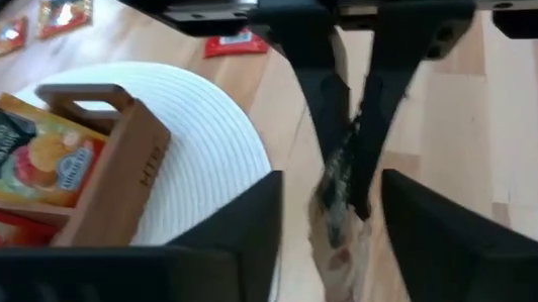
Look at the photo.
Ignoring sideways offset, the orange-yellow sachet near x=48, y=162 is ahead of the fingertips along the tool axis by 10 cm.
Compared with the jaws, the orange-yellow sachet near x=48, y=162 is off to the left.
